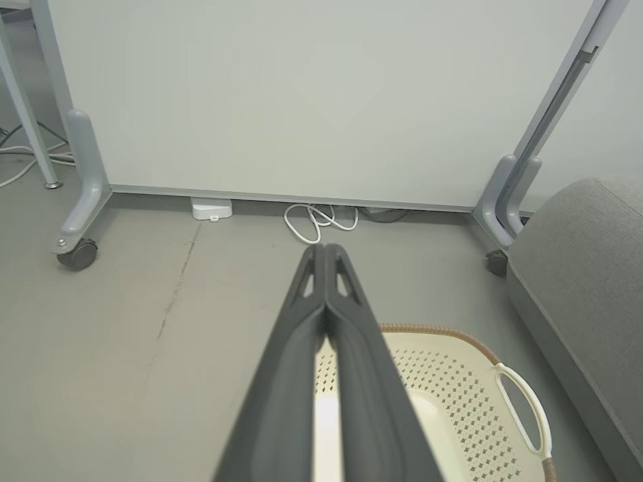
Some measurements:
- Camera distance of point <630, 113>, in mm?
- 719 millimeters
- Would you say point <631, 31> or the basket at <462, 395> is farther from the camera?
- point <631, 31>
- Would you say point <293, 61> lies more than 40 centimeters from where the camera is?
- yes
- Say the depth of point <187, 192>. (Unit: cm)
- 76.6 centimeters
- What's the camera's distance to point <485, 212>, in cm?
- 87.1 centimeters
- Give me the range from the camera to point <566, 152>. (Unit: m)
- 0.787 meters
